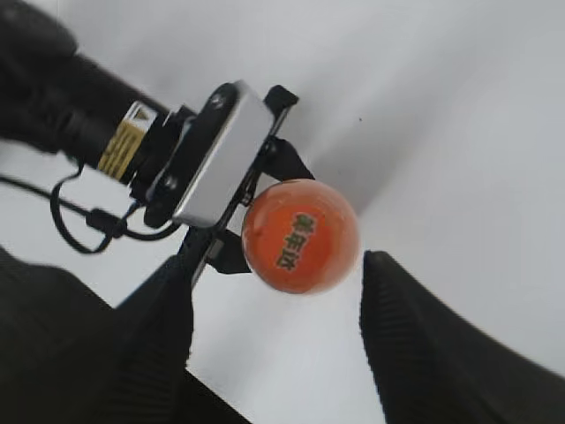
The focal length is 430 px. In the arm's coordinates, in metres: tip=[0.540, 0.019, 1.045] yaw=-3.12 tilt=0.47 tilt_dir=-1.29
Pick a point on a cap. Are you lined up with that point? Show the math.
Cap: at (300, 235)
Where the gripper would land: (293, 265)
Gap right in the picture ≈ 0.002 m
Gap up in the picture ≈ 0.012 m
Picture right, in the arm's axes = (cos(yaw), sin(yaw)) = (cos(-3.12), sin(-3.12)) = (-1.000, -0.022)
Picture up, in the arm's axes = (-sin(yaw), cos(yaw)) = (0.022, -1.000)
Move = gap right · picture right + gap up · picture up = 0.002 · (-1.000, -0.022) + 0.012 · (0.022, -1.000) = (-0.002, -0.012) m
New position = tip + move = (0.540, 0.019) + (-0.002, -0.012) = (0.538, 0.007) m
Length of the move = √((-0.002)² + (-0.012)²) = 0.012 m
Lined up (within 0.02 m)? 0.012 < 0.02, so yes
